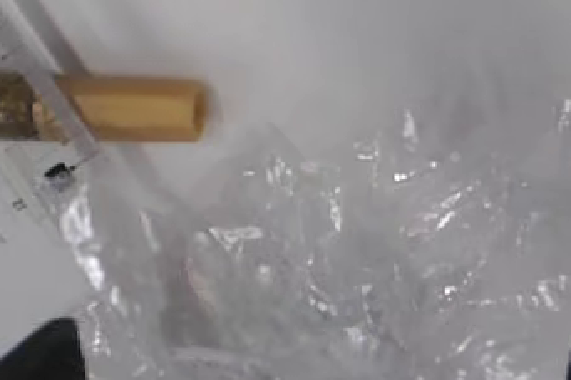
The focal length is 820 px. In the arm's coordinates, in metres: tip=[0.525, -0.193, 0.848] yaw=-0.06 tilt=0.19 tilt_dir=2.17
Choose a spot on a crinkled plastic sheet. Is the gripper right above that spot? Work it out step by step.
Crinkled plastic sheet: pixel (313, 344)
Spot straight below the gripper: (351, 204)
Error right in the picture ~ -0.008 m
Error up in the picture ~ -0.033 m
Picture right, in the arm's axes = (cos(yaw), sin(yaw)) = (cos(-0.06), sin(-0.06)) = (0.998, -0.060)
Picture up, in the arm's axes = (-sin(yaw), cos(yaw)) = (0.060, 0.998)
Move = error right * picture right + error up * picture up = -0.008 * (0.998, -0.060) + (-0.033) * (0.060, 0.998) = (-0.010, -0.032) m
Goal = tip + move = (0.525, -0.193) + (-0.010, -0.032) = (0.515, -0.225) m
Distance to move = sqrt((-0.010)**2 + (-0.032)**2) = 0.034 m
Lined up (within 0.02 m)? 0.034 >= 0.02, so no
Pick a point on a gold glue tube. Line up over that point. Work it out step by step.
Gold glue tube: pixel (123, 109)
Spot straight below the gripper: (351, 204)
Error right in the picture ~ -0.047 m
Error up in the picture ~ 0.023 m
Picture right, in the arm's axes = (cos(yaw), sin(yaw)) = (cos(-0.06), sin(-0.06)) = (0.998, -0.060)
Picture up, in the arm's axes = (-sin(yaw), cos(yaw)) = (0.060, 0.998)
Move = error right * picture right + error up * picture up = -0.047 * (0.998, -0.060) + 0.023 * (0.060, 0.998) = (-0.046, 0.026) m
Goal = tip + move = (0.525, -0.193) + (-0.046, 0.026) = (0.479, -0.167) m
Distance to move = sqrt((-0.046)**2 + 0.026**2) = 0.053 m
Lined up to begin with (within 0.02 m)? 0.053 >= 0.02, so no
